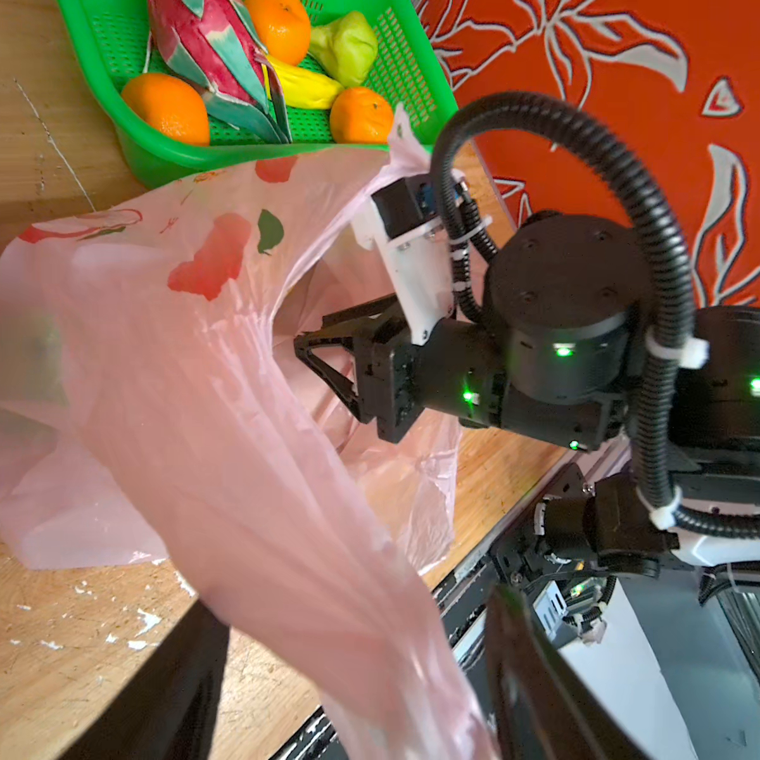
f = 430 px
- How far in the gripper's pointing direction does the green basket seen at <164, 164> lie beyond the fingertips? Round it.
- 28 centimeters
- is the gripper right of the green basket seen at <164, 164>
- yes
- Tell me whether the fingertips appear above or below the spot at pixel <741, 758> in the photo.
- above
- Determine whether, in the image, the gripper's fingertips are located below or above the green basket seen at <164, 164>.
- below
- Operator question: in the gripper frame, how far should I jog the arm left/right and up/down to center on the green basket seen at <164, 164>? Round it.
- left 14 centimeters, up 7 centimeters
